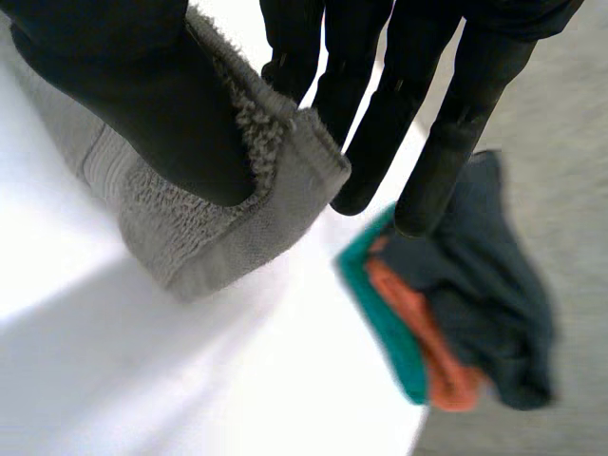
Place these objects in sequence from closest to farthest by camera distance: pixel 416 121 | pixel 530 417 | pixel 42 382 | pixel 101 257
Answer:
pixel 42 382 → pixel 101 257 → pixel 416 121 → pixel 530 417

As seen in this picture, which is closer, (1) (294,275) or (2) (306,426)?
(2) (306,426)

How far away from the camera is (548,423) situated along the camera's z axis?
0.832m

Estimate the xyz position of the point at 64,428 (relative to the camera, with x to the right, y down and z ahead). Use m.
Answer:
(-0.140, 0.121, 0.219)

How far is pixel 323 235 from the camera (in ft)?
1.391

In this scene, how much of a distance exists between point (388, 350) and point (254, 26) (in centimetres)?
44.0

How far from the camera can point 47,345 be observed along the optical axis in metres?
0.229

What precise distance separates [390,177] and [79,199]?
43.1cm

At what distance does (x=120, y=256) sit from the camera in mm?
276

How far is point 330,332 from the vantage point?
1.232 ft

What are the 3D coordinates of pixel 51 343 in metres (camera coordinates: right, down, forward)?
(-0.154, 0.074, 0.230)

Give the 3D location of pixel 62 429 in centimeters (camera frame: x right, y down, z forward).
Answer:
(-14.1, 12.1, 21.9)

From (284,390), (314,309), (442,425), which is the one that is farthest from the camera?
(442,425)

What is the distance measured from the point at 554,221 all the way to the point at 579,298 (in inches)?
6.31

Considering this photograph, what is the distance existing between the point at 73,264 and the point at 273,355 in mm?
173

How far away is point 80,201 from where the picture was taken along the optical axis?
0.894 feet

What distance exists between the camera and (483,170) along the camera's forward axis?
38.3cm

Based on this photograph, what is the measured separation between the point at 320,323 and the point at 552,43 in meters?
0.551

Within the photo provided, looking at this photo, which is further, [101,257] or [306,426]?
[306,426]

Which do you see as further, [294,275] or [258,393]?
[294,275]

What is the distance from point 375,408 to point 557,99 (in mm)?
547

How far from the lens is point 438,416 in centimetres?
102.6

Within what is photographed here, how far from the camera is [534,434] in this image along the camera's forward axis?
0.867 meters
